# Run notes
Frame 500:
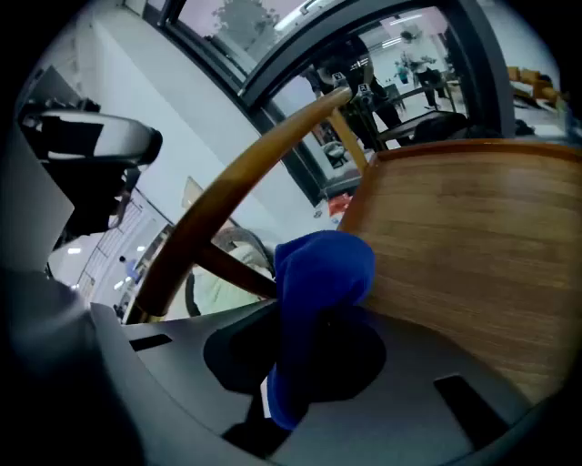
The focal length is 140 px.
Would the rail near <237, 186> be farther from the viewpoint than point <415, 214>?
No
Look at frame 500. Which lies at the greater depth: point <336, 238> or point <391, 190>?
Point <391, 190>
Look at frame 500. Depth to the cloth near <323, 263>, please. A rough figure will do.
About 0.09 m
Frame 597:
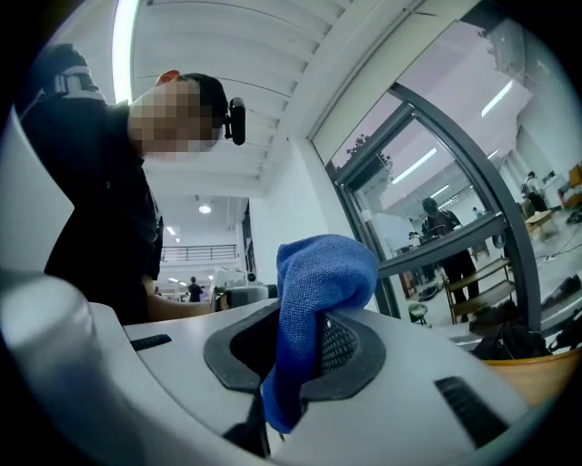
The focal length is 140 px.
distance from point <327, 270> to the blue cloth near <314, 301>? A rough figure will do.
About 0.02 m
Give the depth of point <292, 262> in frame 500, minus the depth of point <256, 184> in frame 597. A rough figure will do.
-2.22 m
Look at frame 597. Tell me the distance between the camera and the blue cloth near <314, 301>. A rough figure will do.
About 0.08 m
